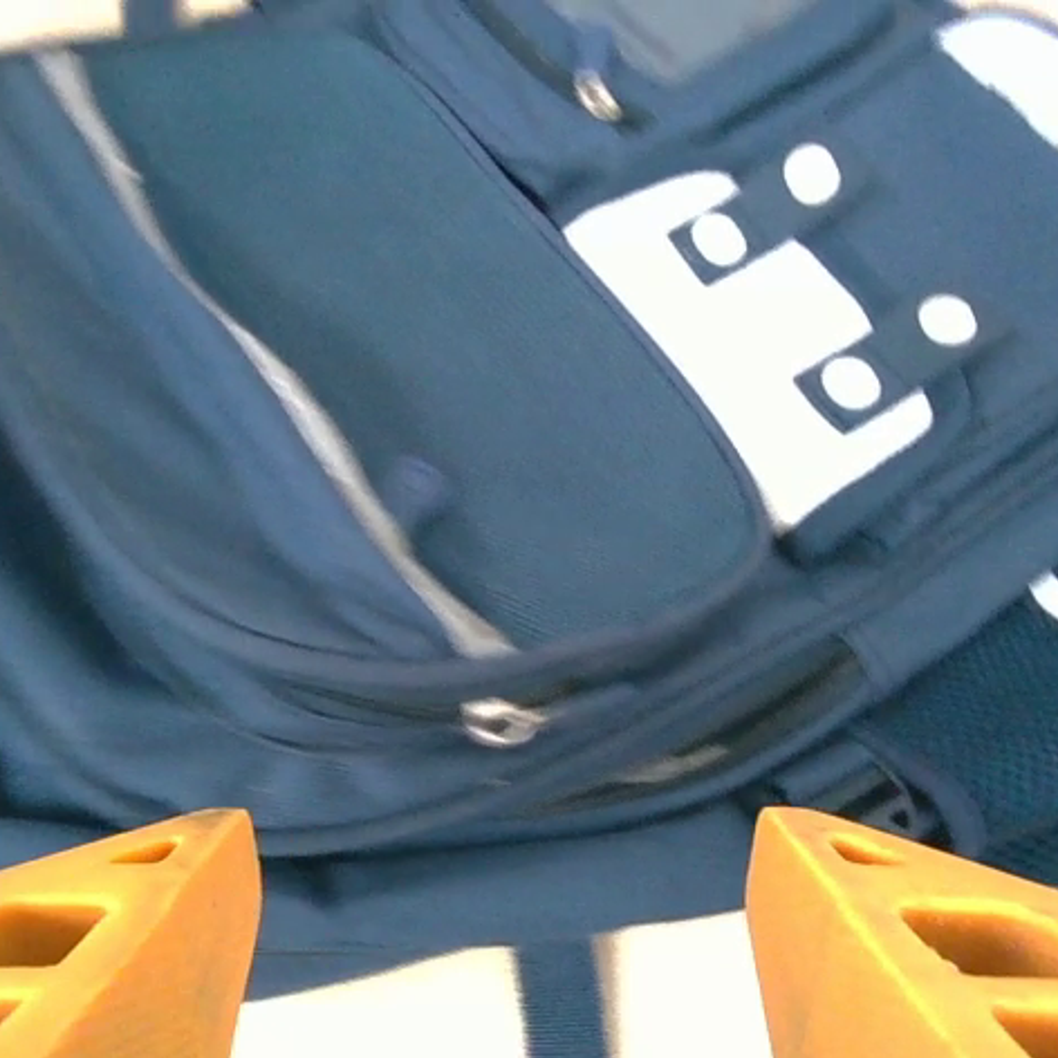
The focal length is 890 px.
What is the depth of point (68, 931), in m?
0.07
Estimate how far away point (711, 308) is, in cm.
24.7
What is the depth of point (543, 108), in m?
0.28
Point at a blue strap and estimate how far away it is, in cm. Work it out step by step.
Pixel: (561, 991)
Edge pixels: (525, 1015), (601, 1006)
Size in the image = √((601 − 525)² + (1015 − 1006)²) = 77 px
True size ≈ 2.2 cm
Distance from the camera = focal length × true size / size in the image = 890 × 2.2 / 77 = 25.4 cm
